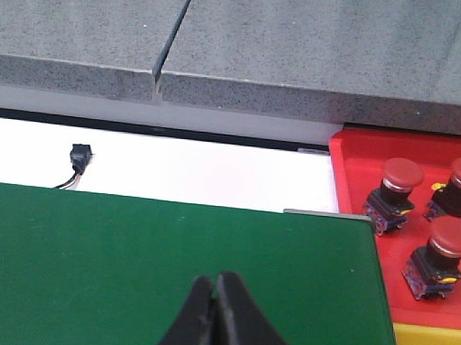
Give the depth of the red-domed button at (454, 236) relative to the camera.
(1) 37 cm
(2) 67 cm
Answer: (1)
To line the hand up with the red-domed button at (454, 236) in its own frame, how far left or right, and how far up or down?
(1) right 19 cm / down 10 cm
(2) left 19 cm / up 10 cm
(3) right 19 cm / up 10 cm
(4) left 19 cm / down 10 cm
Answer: (1)
